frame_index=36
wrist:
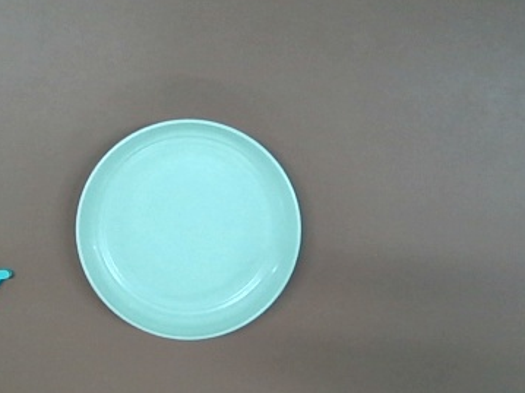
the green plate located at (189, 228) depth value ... 517 mm
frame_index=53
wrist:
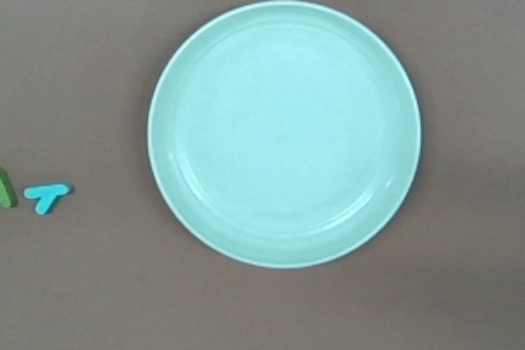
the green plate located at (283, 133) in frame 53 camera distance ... 509 mm
